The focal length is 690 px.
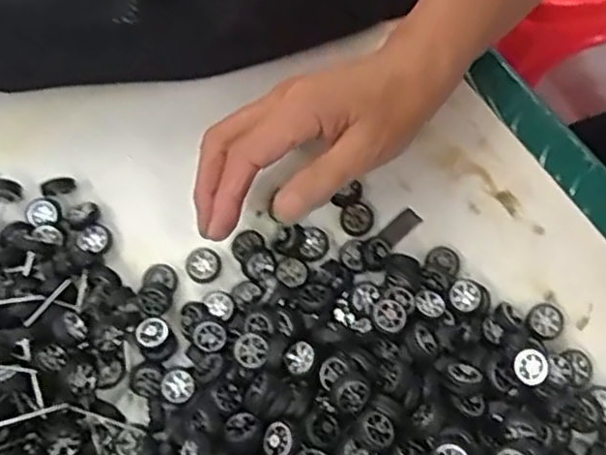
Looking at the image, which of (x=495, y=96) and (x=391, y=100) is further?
(x=495, y=96)

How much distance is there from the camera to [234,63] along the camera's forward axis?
44.0 centimetres

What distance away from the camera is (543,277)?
39.6 centimetres

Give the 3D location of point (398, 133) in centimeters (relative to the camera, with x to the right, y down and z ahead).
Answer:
(5.1, -5.0, 36.2)

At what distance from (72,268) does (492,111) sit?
26.8 centimetres

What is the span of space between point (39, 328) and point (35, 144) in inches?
5.12

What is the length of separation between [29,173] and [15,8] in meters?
0.097

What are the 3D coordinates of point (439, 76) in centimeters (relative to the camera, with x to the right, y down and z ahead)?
(7.5, -8.3, 37.3)

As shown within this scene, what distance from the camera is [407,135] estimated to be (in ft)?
1.201

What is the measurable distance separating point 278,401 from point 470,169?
0.182 metres

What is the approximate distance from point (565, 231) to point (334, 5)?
0.204 m

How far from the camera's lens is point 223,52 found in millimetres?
433

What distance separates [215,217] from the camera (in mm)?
354

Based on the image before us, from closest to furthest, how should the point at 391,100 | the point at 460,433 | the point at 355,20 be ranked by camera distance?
the point at 460,433 < the point at 391,100 < the point at 355,20

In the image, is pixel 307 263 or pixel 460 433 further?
pixel 307 263

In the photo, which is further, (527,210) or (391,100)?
(527,210)

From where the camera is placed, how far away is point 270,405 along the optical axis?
0.335 m

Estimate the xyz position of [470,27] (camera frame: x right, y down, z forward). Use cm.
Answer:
(9.4, -11.2, 38.0)

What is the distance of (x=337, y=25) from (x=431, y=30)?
8.7 cm

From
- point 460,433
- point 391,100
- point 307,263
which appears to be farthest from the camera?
point 307,263

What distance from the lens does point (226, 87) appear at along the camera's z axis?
0.439 metres

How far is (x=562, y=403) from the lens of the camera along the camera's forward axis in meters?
0.351

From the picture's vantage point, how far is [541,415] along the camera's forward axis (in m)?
0.354
